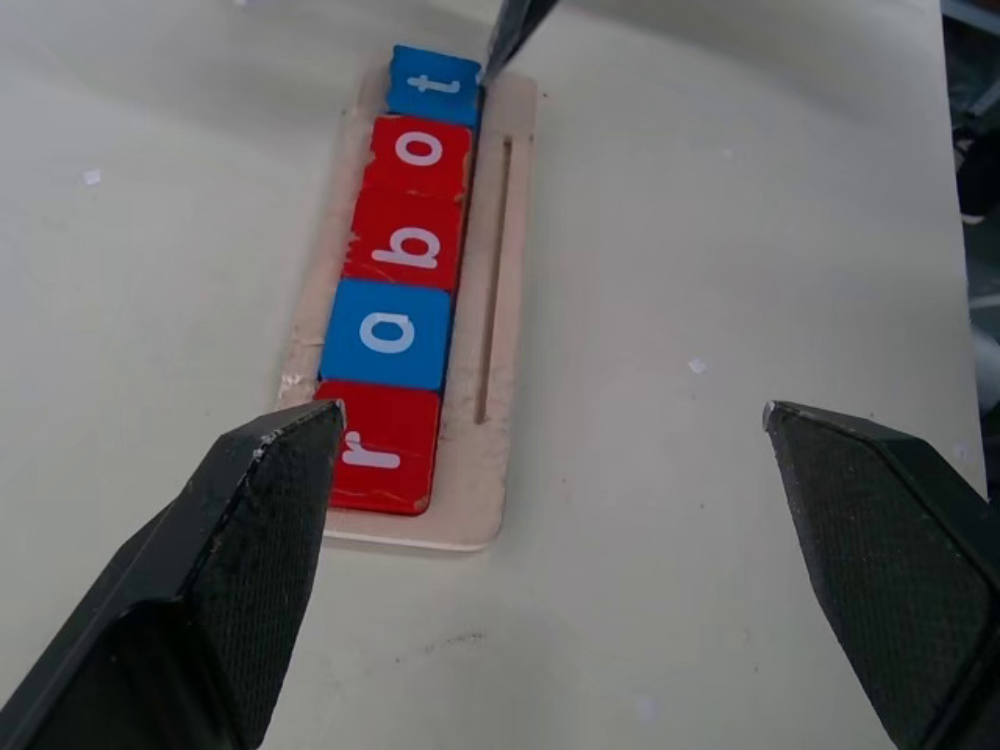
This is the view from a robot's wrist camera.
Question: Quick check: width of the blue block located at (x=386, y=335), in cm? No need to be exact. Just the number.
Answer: 3

